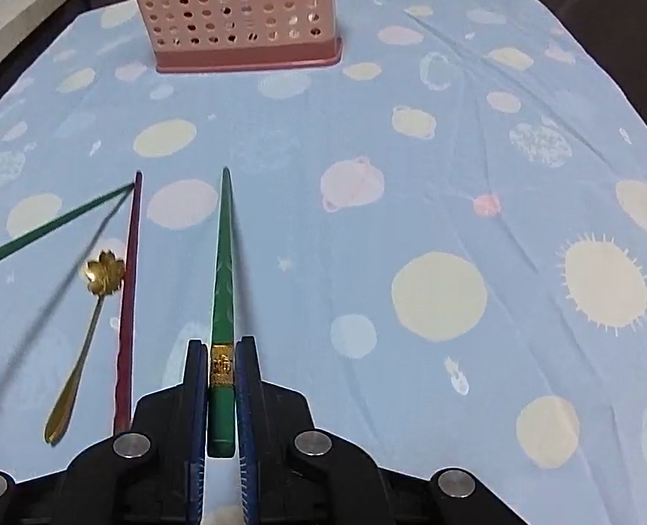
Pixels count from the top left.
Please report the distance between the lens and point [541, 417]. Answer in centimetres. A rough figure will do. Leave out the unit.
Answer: 19
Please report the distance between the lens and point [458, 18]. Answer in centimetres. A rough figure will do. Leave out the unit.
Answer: 45
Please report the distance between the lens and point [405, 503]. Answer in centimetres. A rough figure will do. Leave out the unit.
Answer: 7
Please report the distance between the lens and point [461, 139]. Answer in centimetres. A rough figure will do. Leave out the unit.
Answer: 31
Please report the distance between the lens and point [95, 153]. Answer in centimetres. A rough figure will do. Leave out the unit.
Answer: 34
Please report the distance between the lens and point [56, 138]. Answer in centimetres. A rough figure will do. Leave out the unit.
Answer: 35
